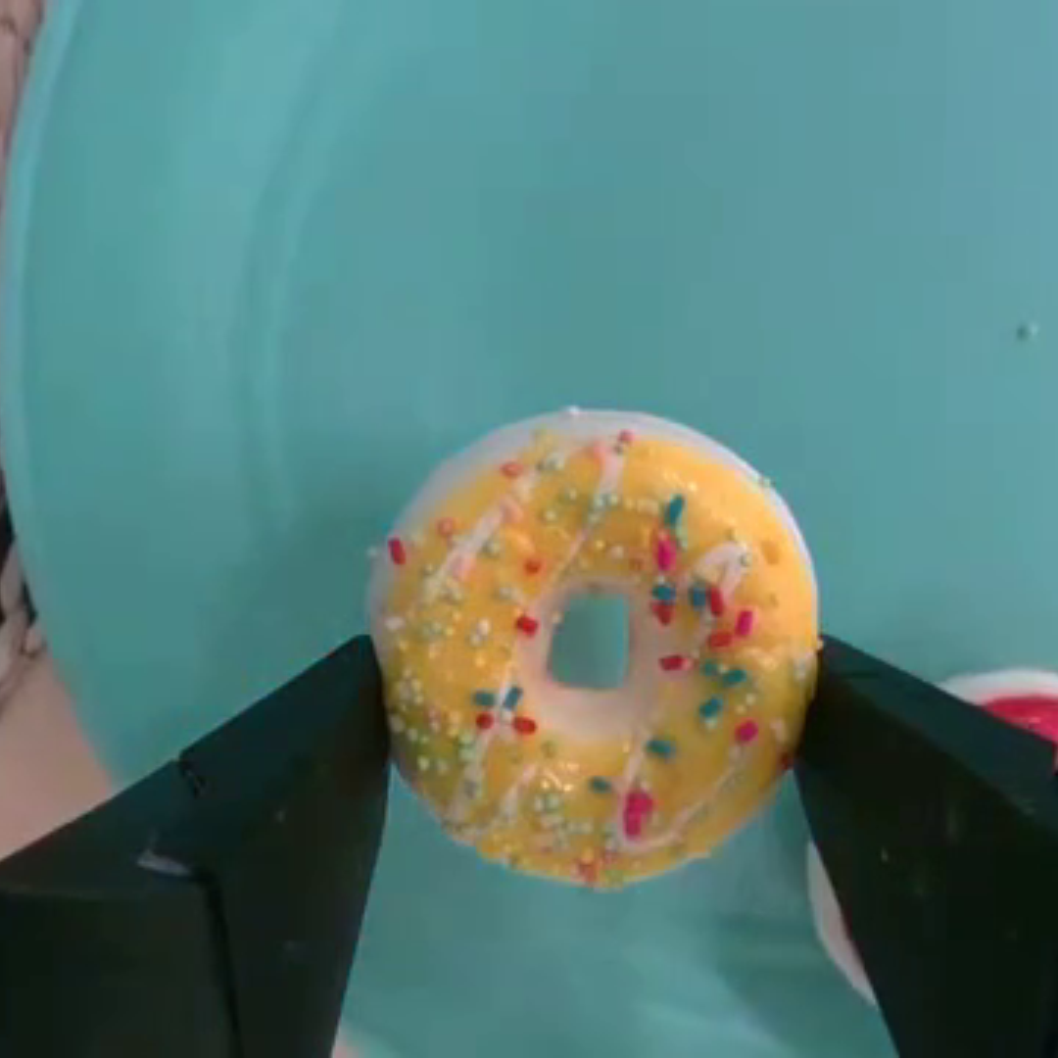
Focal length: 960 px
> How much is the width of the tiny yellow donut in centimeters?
4.3 cm
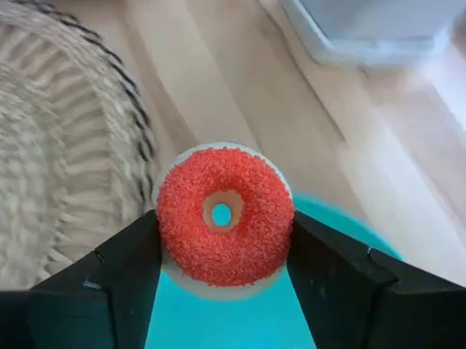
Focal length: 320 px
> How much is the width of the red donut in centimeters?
4.1 cm
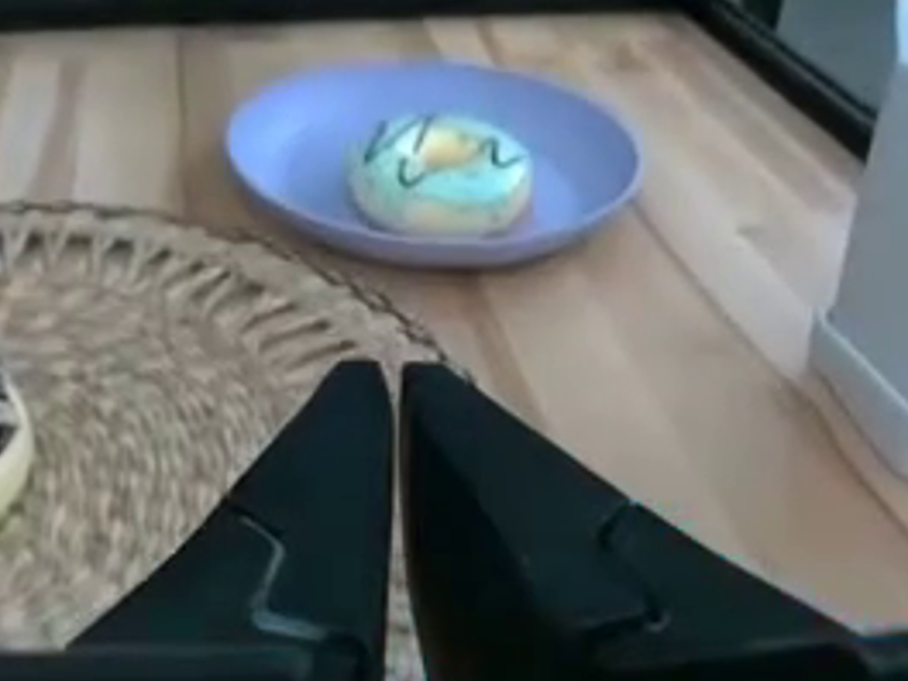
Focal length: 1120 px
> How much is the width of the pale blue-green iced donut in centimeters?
8.0 cm
